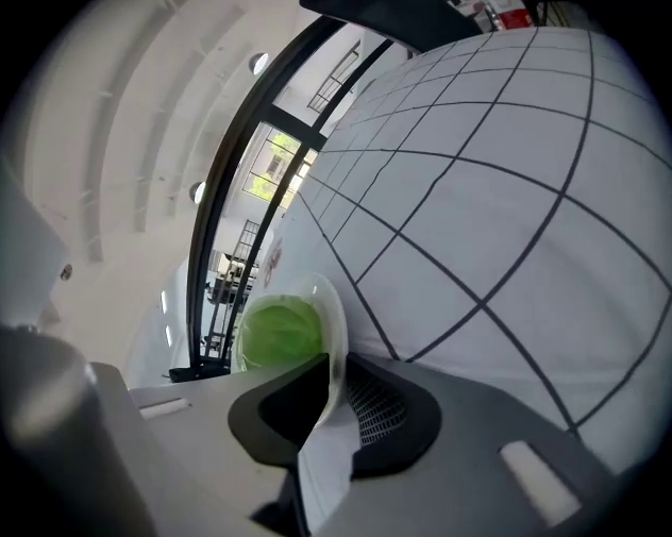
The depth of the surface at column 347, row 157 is 8.9 in.
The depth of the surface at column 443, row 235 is 3.2 in.
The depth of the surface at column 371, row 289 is 4.5 in.
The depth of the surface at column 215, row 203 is 17.5 in.
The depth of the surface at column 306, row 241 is 9.5 in.
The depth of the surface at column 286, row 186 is 20.8 in.
